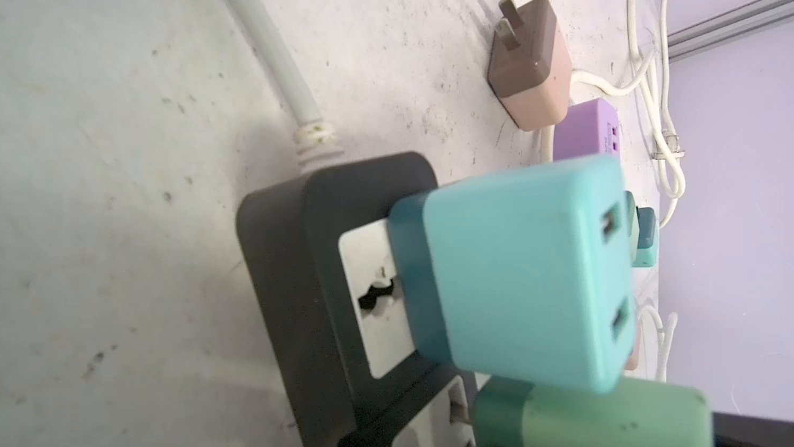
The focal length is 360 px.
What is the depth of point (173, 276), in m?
0.084
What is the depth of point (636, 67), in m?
0.420
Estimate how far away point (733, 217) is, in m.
0.540
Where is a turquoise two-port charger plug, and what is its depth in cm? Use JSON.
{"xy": [521, 273], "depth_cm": 6.7}
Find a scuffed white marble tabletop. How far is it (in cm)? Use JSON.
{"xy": [40, 235], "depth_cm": 6.9}
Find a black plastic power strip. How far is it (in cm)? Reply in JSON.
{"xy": [295, 267], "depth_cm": 8.1}
